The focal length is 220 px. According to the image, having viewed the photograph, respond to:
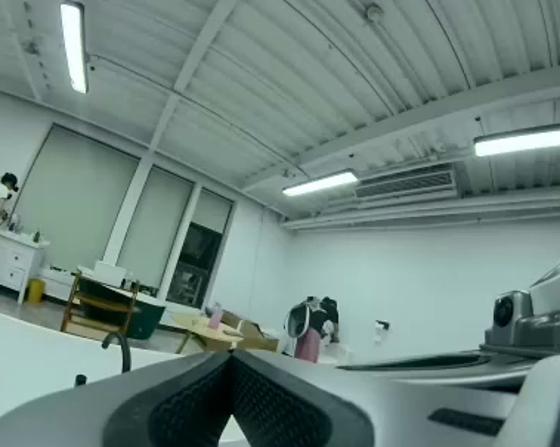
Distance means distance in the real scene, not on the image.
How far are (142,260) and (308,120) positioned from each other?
2.92 meters

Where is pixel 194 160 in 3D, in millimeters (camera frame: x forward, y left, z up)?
(3274, 1303, 1027)

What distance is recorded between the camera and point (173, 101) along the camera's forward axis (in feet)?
6.72

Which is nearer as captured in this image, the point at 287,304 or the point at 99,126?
the point at 99,126

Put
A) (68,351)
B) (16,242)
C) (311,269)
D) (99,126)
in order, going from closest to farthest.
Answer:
(68,351), (16,242), (99,126), (311,269)

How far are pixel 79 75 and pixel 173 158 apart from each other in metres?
1.97

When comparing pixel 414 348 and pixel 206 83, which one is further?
pixel 414 348

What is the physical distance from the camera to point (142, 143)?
2773 mm

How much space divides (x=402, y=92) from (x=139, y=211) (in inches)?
137.25

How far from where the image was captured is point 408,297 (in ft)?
8.88

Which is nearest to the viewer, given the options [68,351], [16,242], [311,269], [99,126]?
[68,351]

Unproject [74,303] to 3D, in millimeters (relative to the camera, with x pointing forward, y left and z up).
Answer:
(1985, 2614, -1014)

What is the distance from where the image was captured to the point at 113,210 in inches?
105.19

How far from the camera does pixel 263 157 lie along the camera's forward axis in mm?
3052

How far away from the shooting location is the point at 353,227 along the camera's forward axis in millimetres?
3702

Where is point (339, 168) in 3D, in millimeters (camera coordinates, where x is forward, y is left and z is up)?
(2941, -773, 707)

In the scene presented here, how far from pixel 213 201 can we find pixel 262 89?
2263mm

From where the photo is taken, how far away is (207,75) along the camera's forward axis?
72.67 inches

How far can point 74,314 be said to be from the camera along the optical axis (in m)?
1.61

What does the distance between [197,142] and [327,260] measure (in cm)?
279.2

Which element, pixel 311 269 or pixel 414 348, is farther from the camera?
pixel 311 269

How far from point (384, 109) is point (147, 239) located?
3.39 m

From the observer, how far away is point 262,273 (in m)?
4.14
